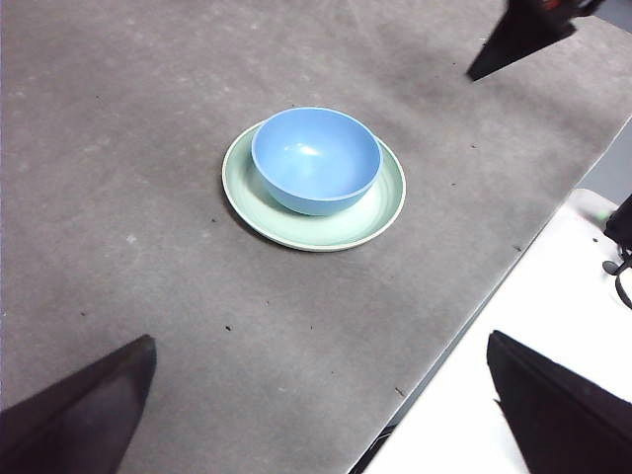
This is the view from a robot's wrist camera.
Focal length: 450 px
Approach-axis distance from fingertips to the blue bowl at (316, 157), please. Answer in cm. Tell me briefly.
Roughly 41.8 cm ahead of the tips.
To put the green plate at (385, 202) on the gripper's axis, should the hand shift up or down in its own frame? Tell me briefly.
Shift down.
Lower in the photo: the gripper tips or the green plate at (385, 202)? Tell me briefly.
In the photo, the gripper tips appear lower than the green plate at (385, 202).
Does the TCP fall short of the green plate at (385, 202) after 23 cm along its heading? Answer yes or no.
Yes
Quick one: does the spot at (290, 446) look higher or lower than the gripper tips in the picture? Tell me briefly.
The spot at (290, 446) is lower in the picture.
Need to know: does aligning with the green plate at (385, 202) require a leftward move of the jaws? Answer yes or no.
No
